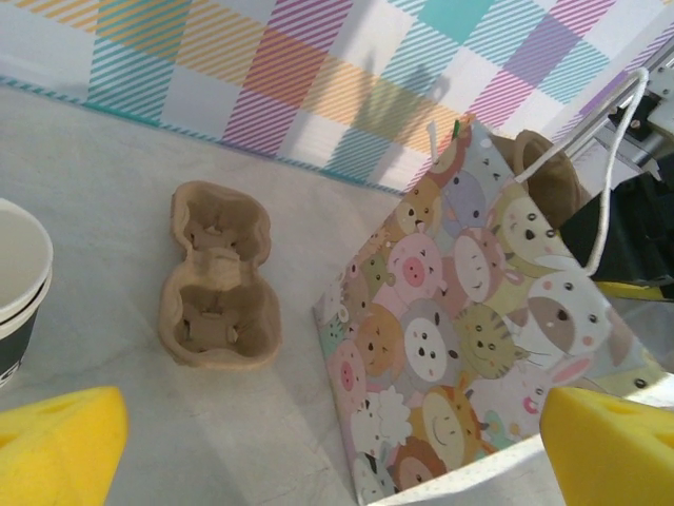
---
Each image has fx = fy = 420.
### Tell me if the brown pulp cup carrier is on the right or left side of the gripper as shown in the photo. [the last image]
left

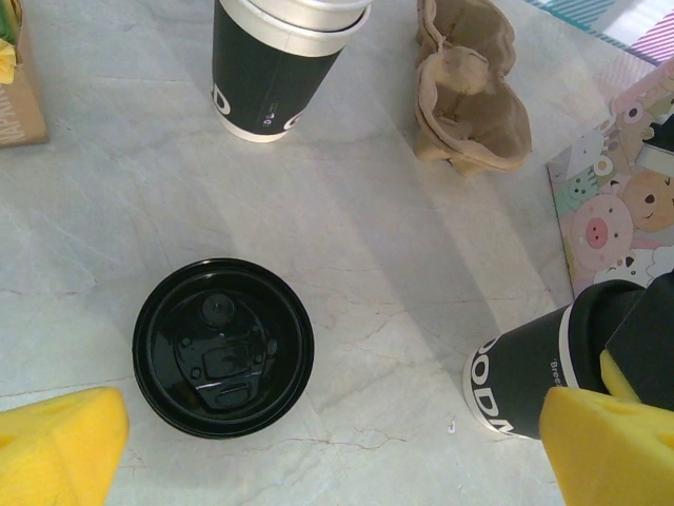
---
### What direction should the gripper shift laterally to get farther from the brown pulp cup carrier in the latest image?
left

